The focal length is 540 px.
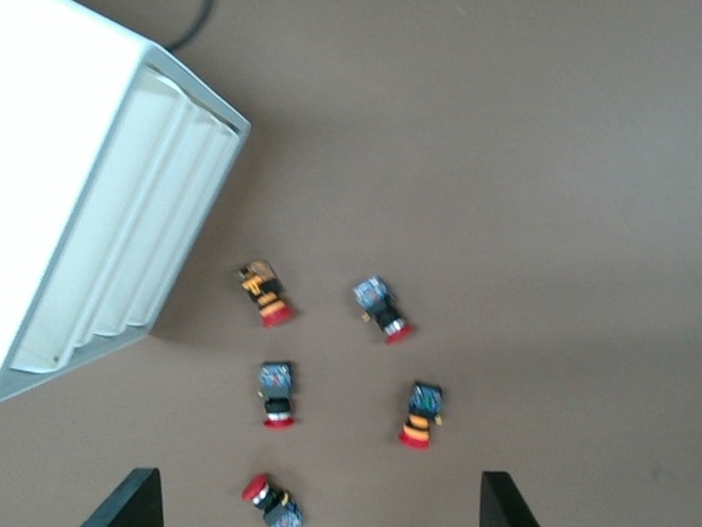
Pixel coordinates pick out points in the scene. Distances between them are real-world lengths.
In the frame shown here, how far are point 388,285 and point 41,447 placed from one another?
19.31 inches

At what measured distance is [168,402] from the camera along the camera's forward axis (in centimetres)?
67.0

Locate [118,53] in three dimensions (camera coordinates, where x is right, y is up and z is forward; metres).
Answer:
(-0.152, 0.136, 0.363)

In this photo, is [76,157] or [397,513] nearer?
[76,157]

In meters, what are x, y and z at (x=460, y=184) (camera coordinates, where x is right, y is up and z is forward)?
(0.128, 0.092, 0.642)

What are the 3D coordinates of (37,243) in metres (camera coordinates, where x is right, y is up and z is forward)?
(-0.215, 0.014, 0.373)

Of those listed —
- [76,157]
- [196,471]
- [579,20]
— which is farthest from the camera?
[196,471]

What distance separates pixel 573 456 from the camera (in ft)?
2.141

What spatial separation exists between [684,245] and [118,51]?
0.621m

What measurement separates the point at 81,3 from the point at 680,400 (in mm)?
853

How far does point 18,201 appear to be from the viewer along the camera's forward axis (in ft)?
1.220

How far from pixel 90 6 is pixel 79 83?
1.170 ft

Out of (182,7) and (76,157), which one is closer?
(76,157)

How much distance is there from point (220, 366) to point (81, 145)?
36.2 cm

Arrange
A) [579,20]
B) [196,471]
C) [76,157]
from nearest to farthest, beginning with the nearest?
[76,157] → [579,20] → [196,471]

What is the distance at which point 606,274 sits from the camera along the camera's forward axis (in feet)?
2.103

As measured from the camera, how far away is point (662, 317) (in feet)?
2.103

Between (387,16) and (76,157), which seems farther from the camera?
(387,16)

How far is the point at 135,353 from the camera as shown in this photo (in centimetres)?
66.9

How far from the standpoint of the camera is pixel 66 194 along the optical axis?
0.370m

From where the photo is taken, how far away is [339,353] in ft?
2.158

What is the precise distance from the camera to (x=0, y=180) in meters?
0.371

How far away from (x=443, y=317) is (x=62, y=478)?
1.735 feet
